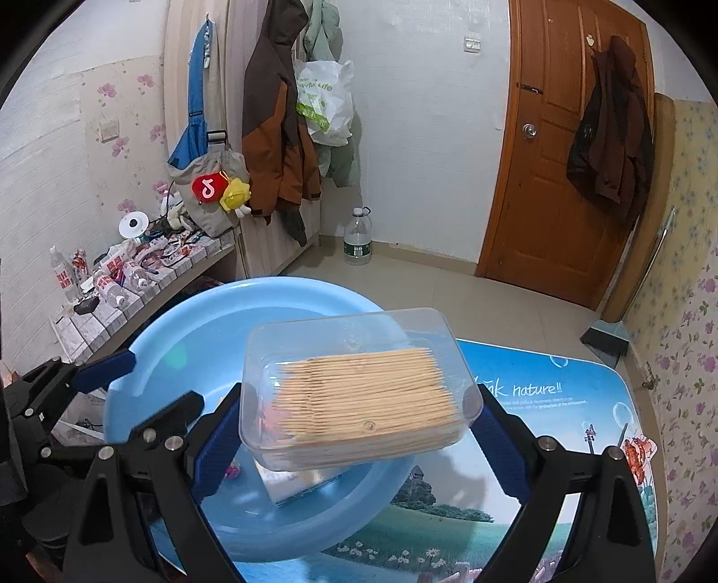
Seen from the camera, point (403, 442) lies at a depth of 9.3 cm.
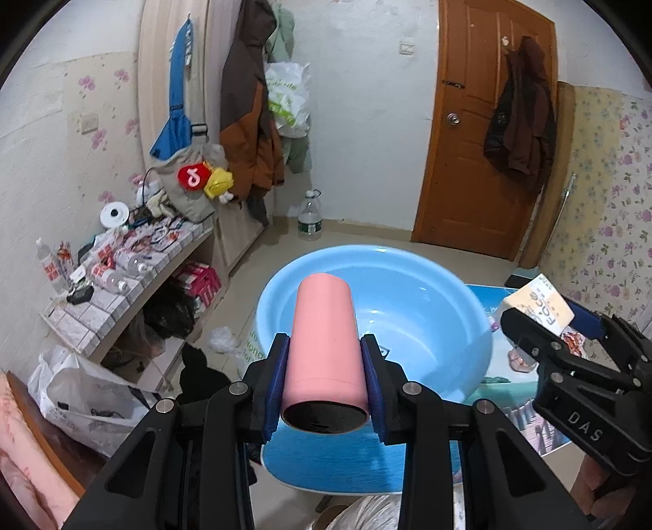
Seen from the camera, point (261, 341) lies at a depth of 21.9 cm.
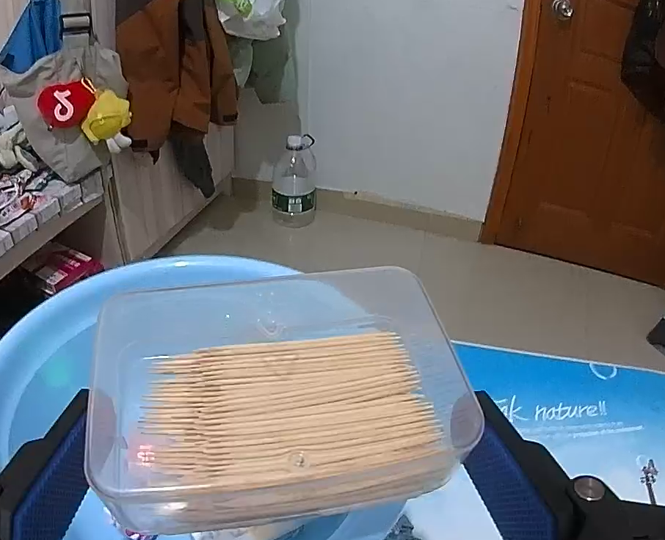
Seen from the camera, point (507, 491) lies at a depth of 8.3 cm.
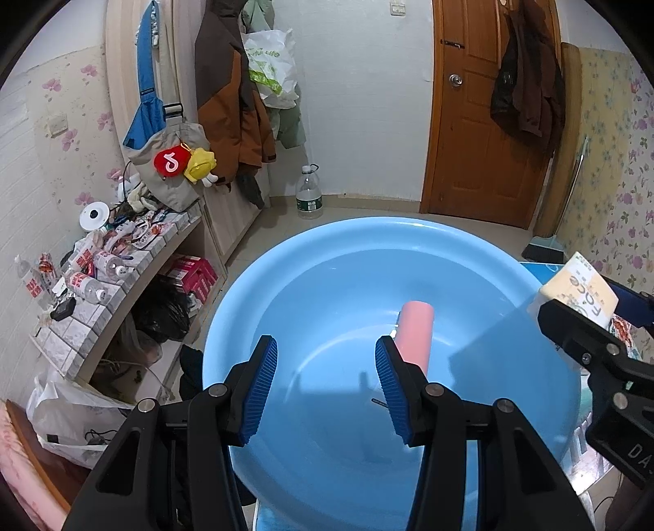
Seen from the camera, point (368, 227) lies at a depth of 23.7 cm.
